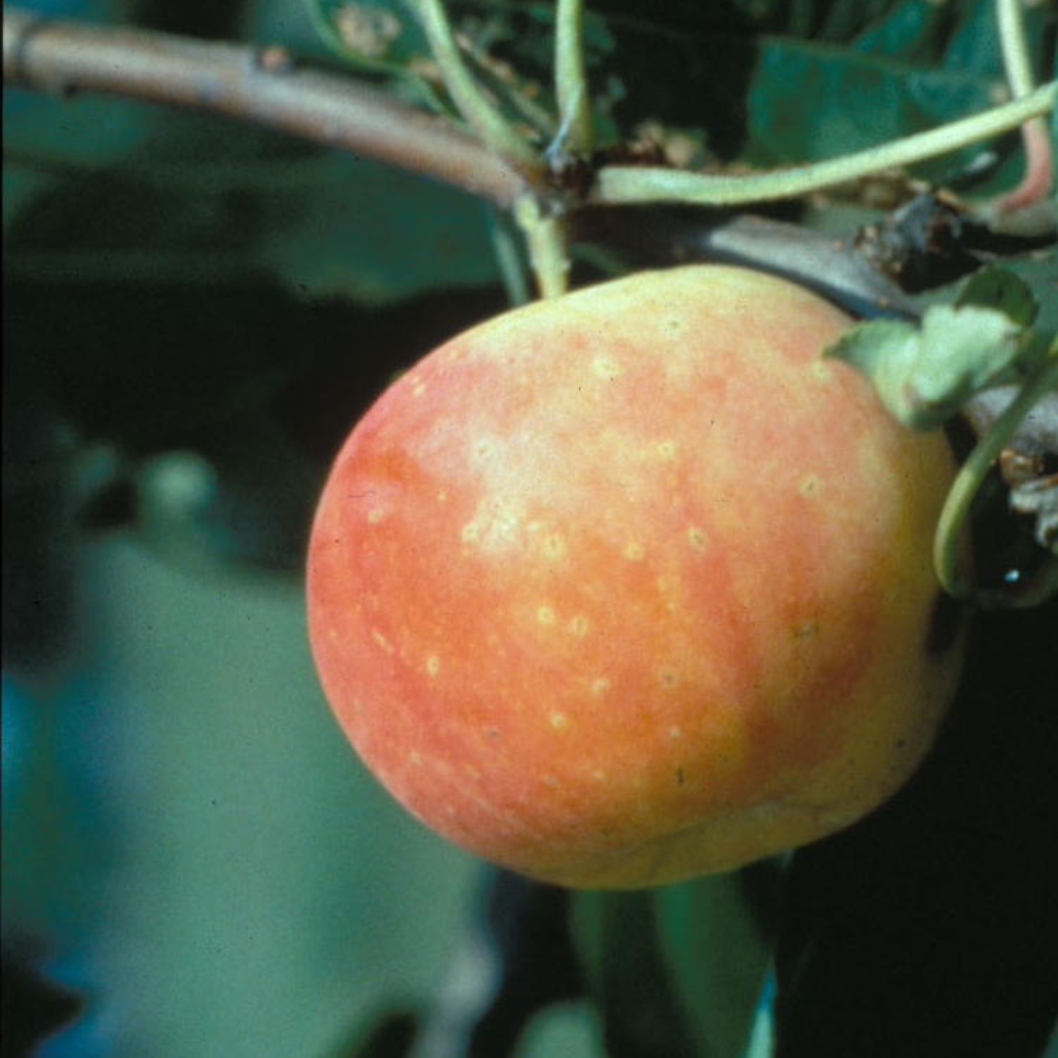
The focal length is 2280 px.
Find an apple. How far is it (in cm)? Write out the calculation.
Location: (634, 582)
Opposite edges: (313, 644), (933, 526)
Size in the image = √((933 - 313)² + (644 - 526)²) = 631 px
Actual size ≈ 7.0 cm
Distance from the camera = focal length · actual size / size in the image = 2280 · 7.0 / 631 = 25.3 cm
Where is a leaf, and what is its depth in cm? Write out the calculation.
Location: (944, 348)
Opposite edges: (874, 385), (1034, 303)
Size in the image = √((1034 - 874)² + (385 - 303)²) = 180 px
Actual size ≈ 1.7 cm
Distance from the camera = focal length · actual size / size in the image = 2280 · 1.7 / 180 = 21.5 cm
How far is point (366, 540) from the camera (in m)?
0.260
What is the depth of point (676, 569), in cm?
24.5
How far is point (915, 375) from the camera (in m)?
0.221
